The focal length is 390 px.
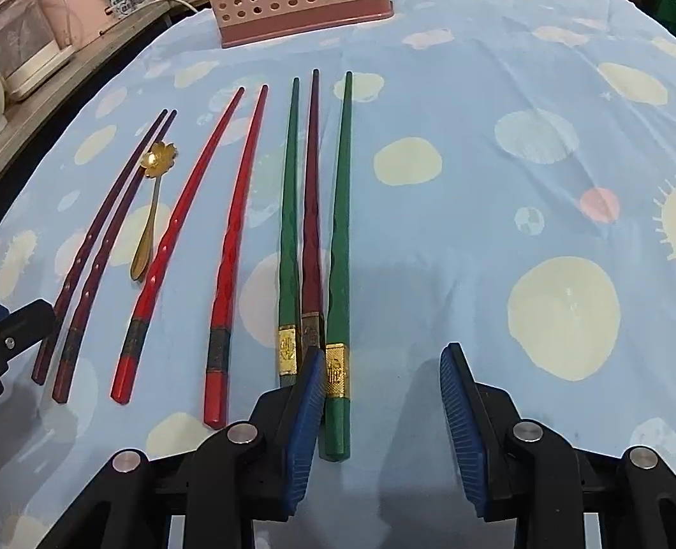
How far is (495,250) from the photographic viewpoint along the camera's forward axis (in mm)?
145

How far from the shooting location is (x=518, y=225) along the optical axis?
14.9 centimetres

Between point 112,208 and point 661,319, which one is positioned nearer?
point 661,319

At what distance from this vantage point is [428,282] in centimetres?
14.5

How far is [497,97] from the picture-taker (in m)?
0.200

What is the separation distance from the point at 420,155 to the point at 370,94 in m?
0.073

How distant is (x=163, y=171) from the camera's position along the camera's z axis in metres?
0.239

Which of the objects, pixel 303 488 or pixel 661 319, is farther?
pixel 661 319

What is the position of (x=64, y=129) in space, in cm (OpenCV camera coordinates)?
(-37.5, -18.7, 41.2)

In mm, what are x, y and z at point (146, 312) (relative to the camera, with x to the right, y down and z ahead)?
(-90, 18, 170)

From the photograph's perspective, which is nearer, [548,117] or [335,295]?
[335,295]

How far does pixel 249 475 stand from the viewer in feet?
0.236

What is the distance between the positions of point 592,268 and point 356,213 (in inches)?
4.05

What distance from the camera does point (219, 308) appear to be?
6.21 inches

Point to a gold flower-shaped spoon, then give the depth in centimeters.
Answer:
(151, 215), 21.5 centimeters

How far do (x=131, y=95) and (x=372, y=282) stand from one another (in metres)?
0.362

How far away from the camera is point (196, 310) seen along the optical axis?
6.49 inches

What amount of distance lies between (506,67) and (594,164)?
10.5 cm
